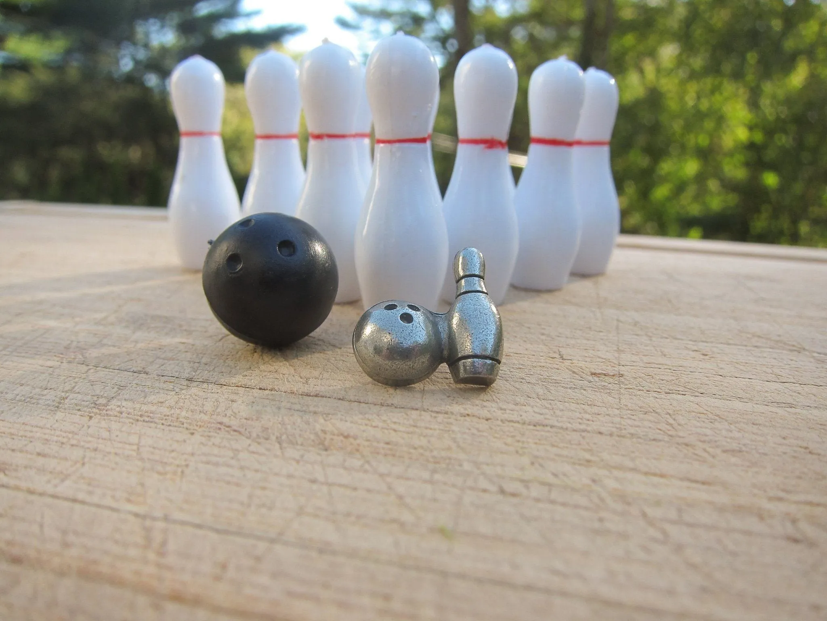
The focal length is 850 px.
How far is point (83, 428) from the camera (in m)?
0.10
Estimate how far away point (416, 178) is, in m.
0.13
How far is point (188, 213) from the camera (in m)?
0.17
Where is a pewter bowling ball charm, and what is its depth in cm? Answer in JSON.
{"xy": [434, 335], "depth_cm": 11.0}
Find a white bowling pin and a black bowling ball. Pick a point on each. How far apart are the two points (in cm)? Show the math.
White bowling pin: at (401, 181), depth ≈ 13.1 cm
Black bowling ball: at (270, 278), depth ≈ 11.4 cm
Difference in the image plane ≈ 2.3 cm
Depth difference = 13.1 − 11.4 = 1.7 cm
Distance = √(difference in the image plane² + depth difference²) = √(2.3² + 1.7²) = 2.9 cm
